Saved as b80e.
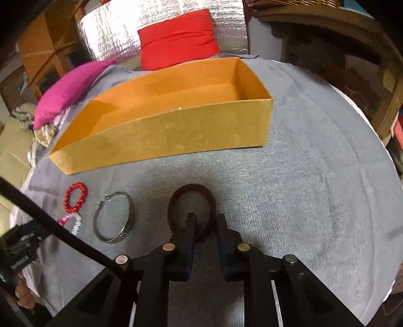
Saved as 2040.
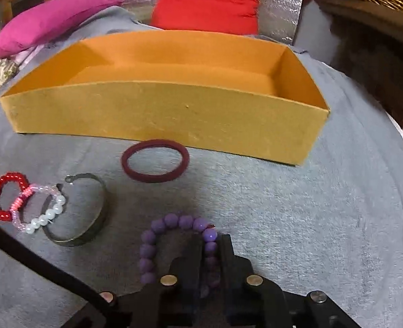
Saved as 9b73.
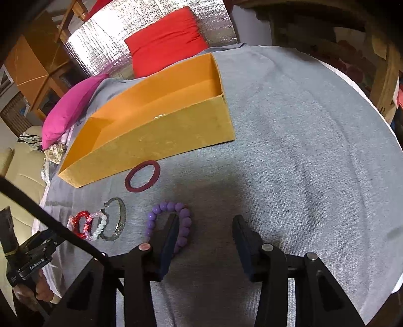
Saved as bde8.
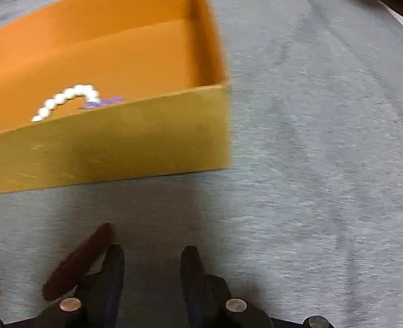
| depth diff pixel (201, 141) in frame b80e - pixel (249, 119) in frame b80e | 2.7 cm |
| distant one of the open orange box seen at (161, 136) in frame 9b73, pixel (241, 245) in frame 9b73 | the open orange box seen at (161, 136) in frame 9b73 |
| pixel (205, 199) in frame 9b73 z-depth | 15.2 cm |
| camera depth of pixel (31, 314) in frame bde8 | 11.8 cm |
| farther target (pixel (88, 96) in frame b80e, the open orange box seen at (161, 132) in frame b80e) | pixel (88, 96) in frame b80e |
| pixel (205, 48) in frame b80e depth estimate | 53.5 cm |
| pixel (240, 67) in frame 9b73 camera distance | 27.9 cm |
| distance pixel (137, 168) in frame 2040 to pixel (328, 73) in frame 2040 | 44.1 cm |
